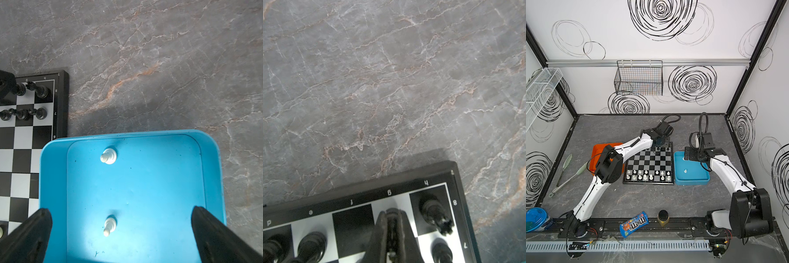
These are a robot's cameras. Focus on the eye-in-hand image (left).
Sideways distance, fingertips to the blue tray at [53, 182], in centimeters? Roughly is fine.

8cm to the left

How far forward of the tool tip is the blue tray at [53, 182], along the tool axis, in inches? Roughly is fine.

roughly 3in

